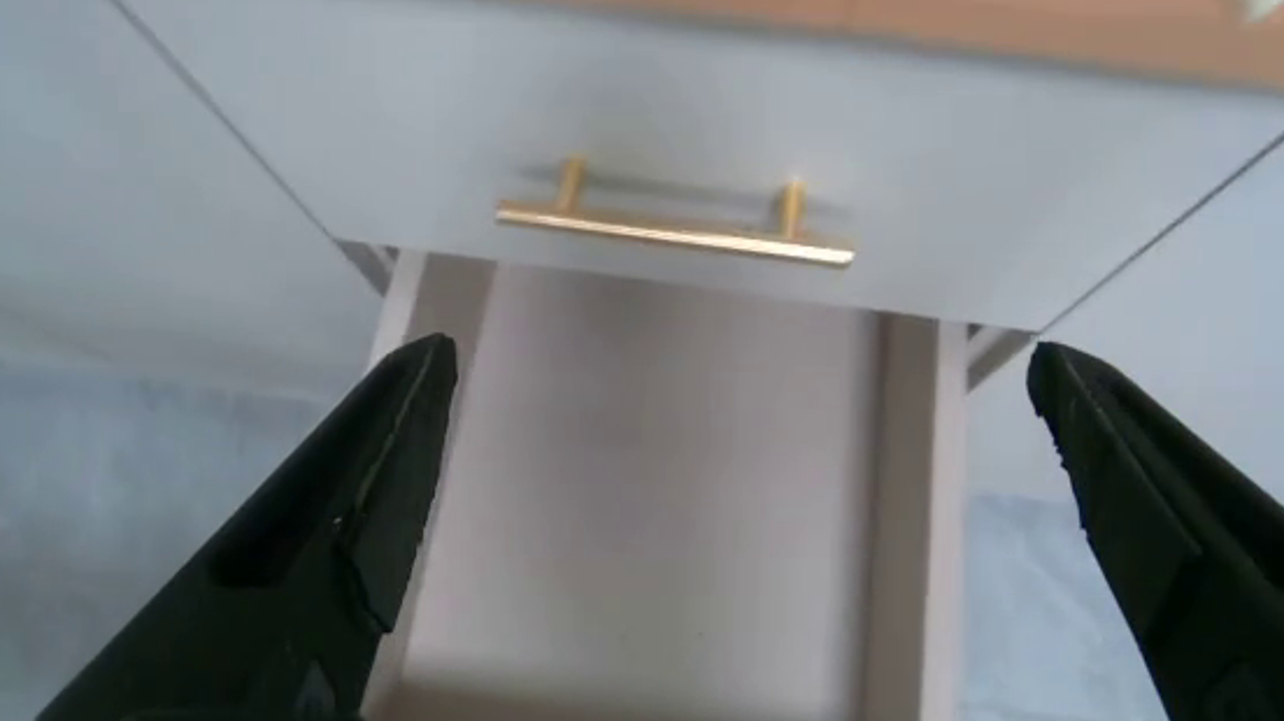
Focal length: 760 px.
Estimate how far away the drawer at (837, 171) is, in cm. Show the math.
Actual size ≈ 36.7 cm
Edge pixels: (207, 94), (1179, 214)
Size in pixels = √((1179 - 207)² + (214 - 94)²) = 979 px
Distance = focal length · actual size / size in pixels = 760 · 36.7 / 979 = 28.5 cm
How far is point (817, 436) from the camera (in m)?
0.588
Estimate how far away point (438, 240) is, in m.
0.366
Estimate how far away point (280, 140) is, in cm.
29.4
